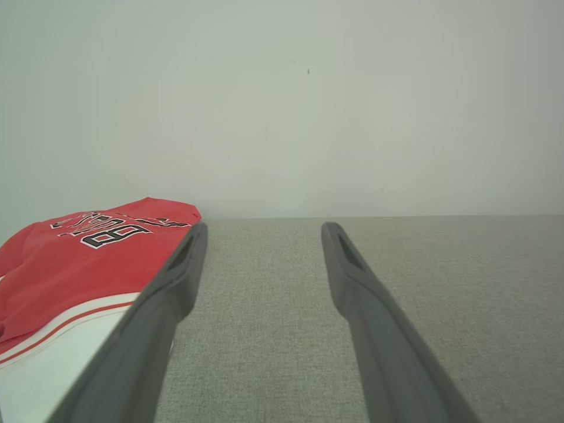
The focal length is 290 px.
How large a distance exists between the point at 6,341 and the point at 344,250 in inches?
13.00

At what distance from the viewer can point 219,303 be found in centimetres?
29.6

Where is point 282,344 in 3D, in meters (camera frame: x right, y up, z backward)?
(0.000, -0.120, -0.253)

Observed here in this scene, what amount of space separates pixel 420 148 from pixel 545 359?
0.496 meters

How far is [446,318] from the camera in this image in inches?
11.23

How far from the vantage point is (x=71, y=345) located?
0.232m

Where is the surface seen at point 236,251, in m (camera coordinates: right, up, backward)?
(-0.063, -0.055, -0.391)

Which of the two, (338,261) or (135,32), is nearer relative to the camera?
(338,261)

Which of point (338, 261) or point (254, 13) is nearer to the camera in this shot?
point (338, 261)

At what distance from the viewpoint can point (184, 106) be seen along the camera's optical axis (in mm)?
595

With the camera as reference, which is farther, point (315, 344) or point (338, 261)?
point (315, 344)

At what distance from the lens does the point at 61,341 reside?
23.6cm

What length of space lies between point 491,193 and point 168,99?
0.764 m

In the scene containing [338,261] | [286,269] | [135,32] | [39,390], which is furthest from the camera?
[135,32]

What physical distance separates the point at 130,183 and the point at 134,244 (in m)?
0.389

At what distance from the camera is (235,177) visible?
652 mm

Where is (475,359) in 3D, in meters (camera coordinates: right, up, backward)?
(0.166, -0.127, -0.245)

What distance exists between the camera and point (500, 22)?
0.582 metres

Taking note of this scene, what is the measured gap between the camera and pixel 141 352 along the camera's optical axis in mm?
60

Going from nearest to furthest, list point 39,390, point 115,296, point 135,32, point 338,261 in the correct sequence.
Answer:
point 338,261, point 39,390, point 115,296, point 135,32

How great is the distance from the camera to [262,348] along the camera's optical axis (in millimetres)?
249

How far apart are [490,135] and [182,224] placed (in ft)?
2.225

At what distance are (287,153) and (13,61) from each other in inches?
23.59
